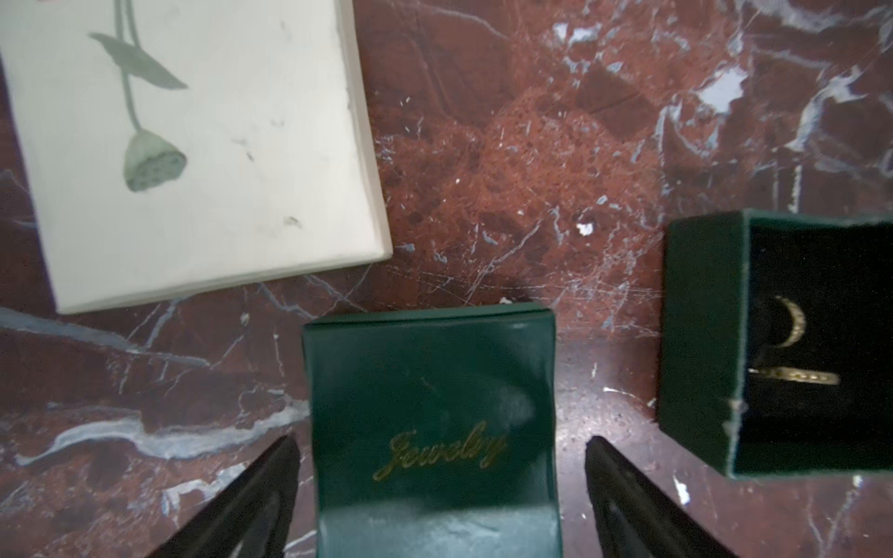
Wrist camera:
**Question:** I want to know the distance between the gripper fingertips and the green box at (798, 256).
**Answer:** 145 mm from the fingertips.

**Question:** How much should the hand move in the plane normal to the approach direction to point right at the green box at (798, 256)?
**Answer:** The gripper should go 131 mm to the right and 42 mm up.

